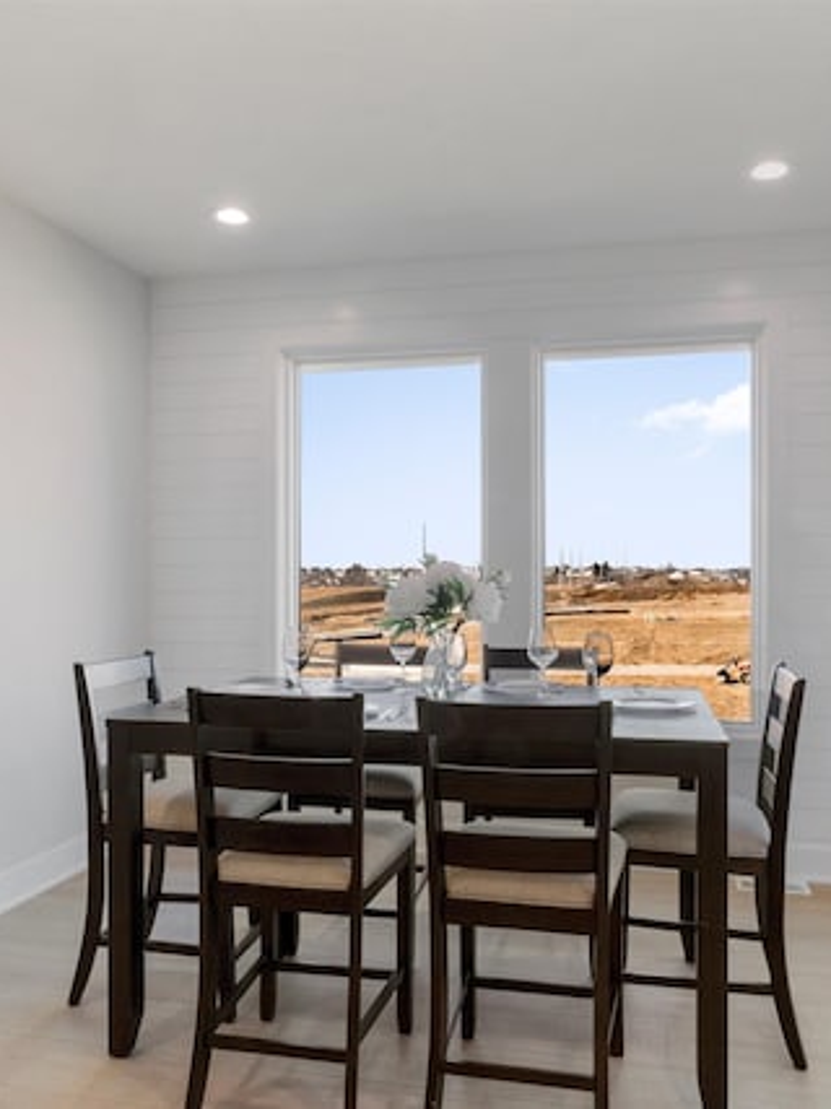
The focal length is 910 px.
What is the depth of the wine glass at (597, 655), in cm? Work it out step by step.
Endpoints: (595, 631), (599, 685)
Physical size ≈ 18.1 cm
Size in the image = √((599 - 595)² + (685 - 631)²) = 54 px
Distance from the camera = focal length · physical size / size in the image = 910 · 18.1 / 54 = 305.0 cm
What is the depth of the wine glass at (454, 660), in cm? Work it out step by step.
Endpoints: (458, 628), (449, 692)
Physical size ≈ 21.6 cm
Size in the image = √((458 - 449)² + (692 - 628)²) = 65 px
Distance from the camera = focal length · physical size / size in the image = 910 · 21.6 / 65 = 302.4 cm
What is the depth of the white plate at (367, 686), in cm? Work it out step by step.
Endpoints: (338, 685), (398, 686)
Physical size ≈ 20.5 cm
Size in the image = √((398 - 338)² + (686 - 685)²) = 60 px
Distance from the camera = focal length · physical size / size in the image = 910 · 20.5 / 60 = 310.9 cm
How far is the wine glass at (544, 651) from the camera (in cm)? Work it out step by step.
Endpoints: (533, 624), (547, 683)
Physical size ≈ 19.9 cm
Size in the image = √((547 - 533)² + (683 - 624)²) = 61 px
Distance from the camera = focal length · physical size / size in the image = 910 · 19.9 / 61 = 296.9 cm
